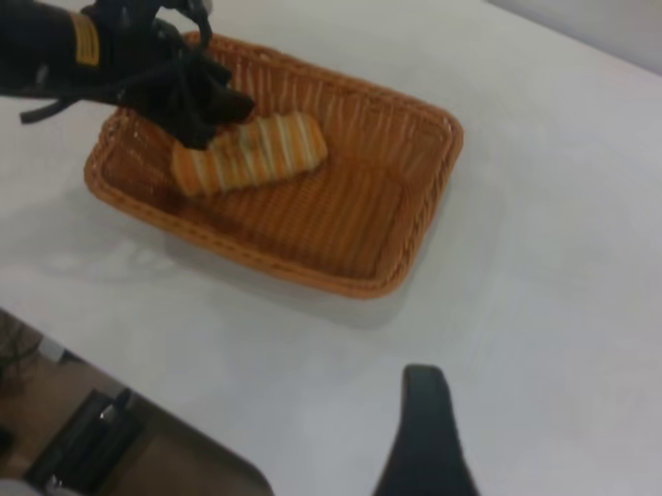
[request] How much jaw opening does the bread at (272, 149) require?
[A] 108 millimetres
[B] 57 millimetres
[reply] [B]
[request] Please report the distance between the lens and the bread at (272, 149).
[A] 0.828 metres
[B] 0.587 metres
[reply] [B]
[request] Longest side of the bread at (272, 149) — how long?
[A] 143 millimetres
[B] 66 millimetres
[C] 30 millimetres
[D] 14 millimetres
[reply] [A]
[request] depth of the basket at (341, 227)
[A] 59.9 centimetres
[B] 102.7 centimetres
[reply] [A]
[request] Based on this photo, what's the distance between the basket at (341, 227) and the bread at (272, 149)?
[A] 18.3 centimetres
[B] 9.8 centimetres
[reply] [B]
